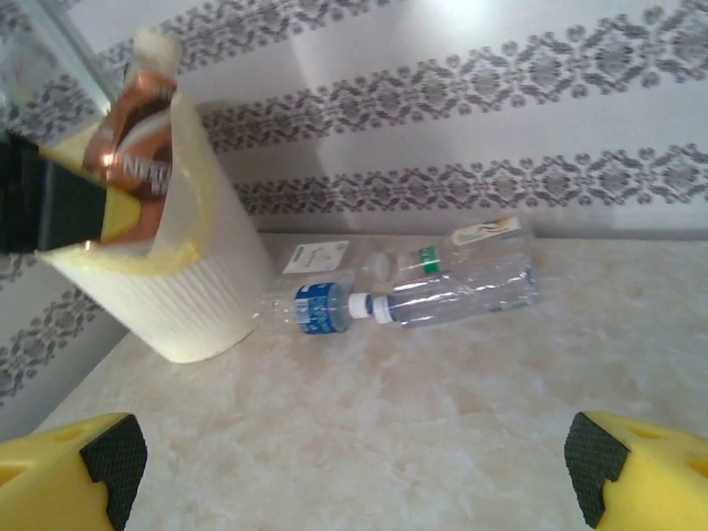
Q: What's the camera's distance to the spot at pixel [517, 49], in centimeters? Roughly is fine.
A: around 43 centimeters
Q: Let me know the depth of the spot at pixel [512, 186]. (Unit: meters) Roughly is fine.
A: around 0.54 meters
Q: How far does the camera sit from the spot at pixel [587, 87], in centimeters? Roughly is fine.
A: around 43 centimeters
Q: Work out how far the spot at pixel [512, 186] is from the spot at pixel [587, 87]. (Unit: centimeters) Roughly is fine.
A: around 14 centimeters
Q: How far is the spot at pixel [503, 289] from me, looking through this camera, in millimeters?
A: around 468 millimeters
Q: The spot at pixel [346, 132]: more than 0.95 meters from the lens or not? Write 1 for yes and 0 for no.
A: 0
